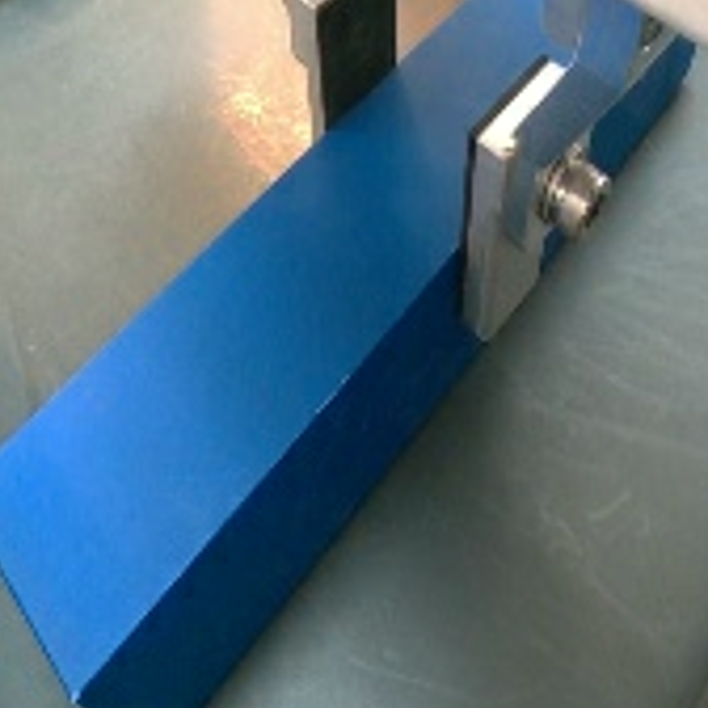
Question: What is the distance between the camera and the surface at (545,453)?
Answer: 14.7 cm.

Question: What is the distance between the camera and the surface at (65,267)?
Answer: 18.4 cm.

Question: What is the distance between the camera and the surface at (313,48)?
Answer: 15.0 cm.

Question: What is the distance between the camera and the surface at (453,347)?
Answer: 15.2 cm.

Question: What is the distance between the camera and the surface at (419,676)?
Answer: 12.9 cm.

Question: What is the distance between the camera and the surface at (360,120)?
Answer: 15.3 cm.

